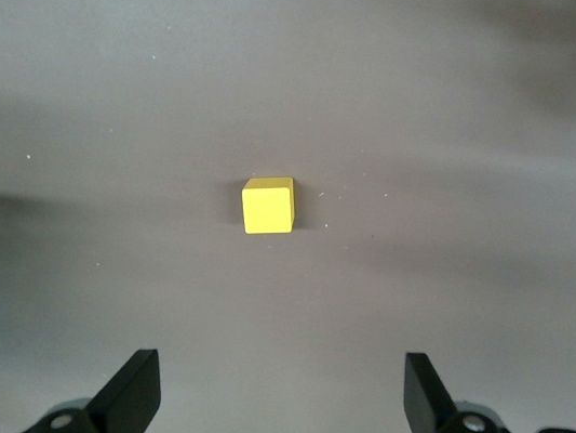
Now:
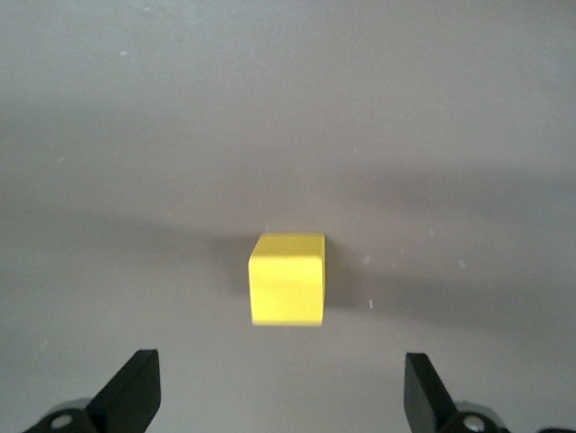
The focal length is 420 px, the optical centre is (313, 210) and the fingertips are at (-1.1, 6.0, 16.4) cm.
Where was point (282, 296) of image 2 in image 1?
[264, 213]
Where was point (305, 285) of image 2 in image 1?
[279, 205]
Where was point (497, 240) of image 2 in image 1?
[409, 178]
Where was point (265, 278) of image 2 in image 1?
[253, 201]
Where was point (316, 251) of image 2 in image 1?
[286, 185]
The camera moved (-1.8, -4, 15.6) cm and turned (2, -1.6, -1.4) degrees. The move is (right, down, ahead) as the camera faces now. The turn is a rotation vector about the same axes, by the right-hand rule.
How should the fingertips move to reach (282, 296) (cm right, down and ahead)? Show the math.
Match in image 1: (264, 213)
Lens distortion: small
Without the rotation = (264, 213) rotated by (-2, 1.6, 1.4) degrees = (276, 227)
Disparity in y = 227 - 296 = -69 px
Pixels from centre = 227 - 210 = 17 px
Depth = (focal length · move down - pixels from centre · move ahead) / disparity = (420 · (-4) - 17 · 15.6) / (-69) = (-1680 - 265.2) / (-69) = -1945.2 / (-69) = 28.2 cm
Right of the camera = (x - centre x) · depth / focal length = (282 - 313) · 28.2 / 420 = -2.1 cm
Down from the camera = (y - centre y) · depth / focal length = (296 - 210) · 28.2 / 420 = 5.8 cm
Offset = (right, down, depth) - fingertips = (-2.1, 5.8, 28.2) - (-1.1, 6.0, 16.4) = (-1.0, -0.2, 11.8) cm
Is that point where the fingertips would close? no
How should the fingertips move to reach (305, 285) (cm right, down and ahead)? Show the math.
Match in image 1: (279, 205)
Lens distortion: small
Without the rotation = (279, 205) rotated by (-2, 1.6, 1.4) degrees = (291, 219)
Disparity in y = 219 - 285 = -66 px
Pixels from centre = 219 - 210 = 9 px
Depth = (focal length · move down - pixels from centre · move ahead) / disparity = (420 · (-4) - 9 · 15.6) / (-66) = (-1680 - 140.4) / (-66) = -1820.4 / (-66) = 27.6 cm
Right of the camera = (x - centre x) · depth / focal length = (305 - 313) · 27.6 / 420 = -0.5 cm
Down from the camera = (y - centre y) · depth / focal length = (285 - 210) · 27.6 / 420 = 4.9 cm
Offset = (right, down, depth) - fingertips = (-0.5, 4.9, 27.6) - (-1.1, 6.0, 16.4) = (0.6, -1.1, 11.2) cm
Is that point where the fingertips would close? no
